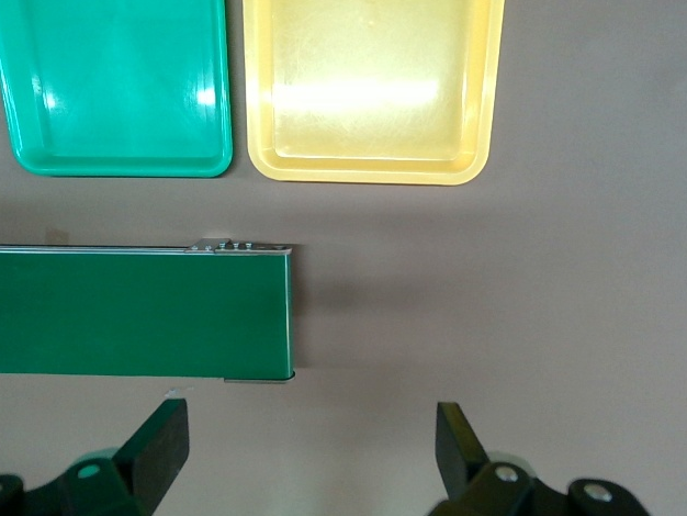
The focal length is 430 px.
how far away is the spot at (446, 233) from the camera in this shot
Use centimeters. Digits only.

51.5

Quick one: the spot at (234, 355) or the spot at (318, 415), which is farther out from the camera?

spot at (318, 415)

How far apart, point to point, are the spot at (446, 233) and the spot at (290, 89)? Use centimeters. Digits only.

24.7

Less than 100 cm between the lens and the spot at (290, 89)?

yes

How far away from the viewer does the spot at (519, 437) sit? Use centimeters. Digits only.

58.5

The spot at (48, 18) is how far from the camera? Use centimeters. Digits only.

46.5

